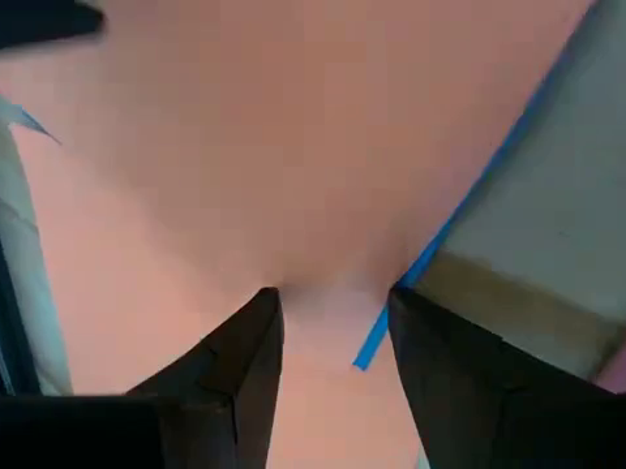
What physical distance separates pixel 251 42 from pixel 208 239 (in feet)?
0.221

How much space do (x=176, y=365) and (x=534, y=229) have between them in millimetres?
70

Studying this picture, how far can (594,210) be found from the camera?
0.076m

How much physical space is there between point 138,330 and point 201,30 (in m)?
0.148

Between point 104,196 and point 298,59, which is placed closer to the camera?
point 298,59

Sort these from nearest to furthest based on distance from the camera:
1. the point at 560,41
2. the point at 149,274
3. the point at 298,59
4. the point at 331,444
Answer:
the point at 560,41
the point at 298,59
the point at 331,444
the point at 149,274

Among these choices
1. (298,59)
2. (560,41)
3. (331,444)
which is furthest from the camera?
(331,444)

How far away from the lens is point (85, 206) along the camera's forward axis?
0.645 feet

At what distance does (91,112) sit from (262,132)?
92 mm

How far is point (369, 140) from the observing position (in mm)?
98

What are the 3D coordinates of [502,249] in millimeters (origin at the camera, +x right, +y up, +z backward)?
(39, -3, -88)

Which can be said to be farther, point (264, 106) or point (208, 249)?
point (208, 249)

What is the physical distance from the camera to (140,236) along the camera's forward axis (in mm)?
175

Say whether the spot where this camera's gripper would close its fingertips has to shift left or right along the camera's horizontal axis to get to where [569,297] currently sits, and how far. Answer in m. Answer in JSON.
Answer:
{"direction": "right", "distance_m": 0.042}

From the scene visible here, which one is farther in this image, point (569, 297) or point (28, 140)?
point (28, 140)

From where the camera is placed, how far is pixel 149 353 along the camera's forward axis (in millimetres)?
208

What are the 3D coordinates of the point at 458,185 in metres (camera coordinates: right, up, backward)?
(0.030, 0.010, -0.089)

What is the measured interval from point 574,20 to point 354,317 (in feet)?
0.270

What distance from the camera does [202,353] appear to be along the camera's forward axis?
6.8cm

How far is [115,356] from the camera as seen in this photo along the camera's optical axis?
23.6 cm

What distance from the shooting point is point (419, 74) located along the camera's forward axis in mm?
86

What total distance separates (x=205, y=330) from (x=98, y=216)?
0.076m

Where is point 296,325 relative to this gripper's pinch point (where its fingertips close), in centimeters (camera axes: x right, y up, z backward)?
(-1.3, -1.0, -2.5)

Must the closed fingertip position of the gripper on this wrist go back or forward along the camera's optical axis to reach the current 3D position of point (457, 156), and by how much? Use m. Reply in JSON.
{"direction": "back", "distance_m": 0.022}

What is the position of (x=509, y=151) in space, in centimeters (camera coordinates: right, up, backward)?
(3.7, 1.6, -8.1)

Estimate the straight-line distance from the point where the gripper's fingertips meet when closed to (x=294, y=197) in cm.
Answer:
3.3

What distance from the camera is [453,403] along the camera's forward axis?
7.3 cm
